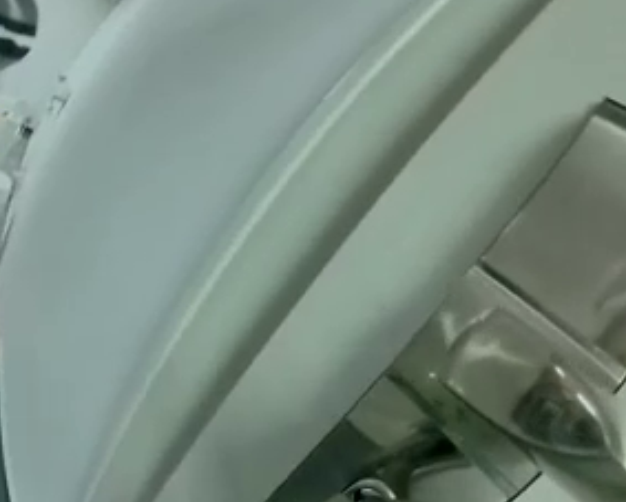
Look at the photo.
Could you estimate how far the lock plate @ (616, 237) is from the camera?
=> About 10.3 centimeters.
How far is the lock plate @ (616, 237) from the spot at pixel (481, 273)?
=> About 5.5 centimeters.
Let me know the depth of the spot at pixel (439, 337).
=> About 12.8 centimeters.
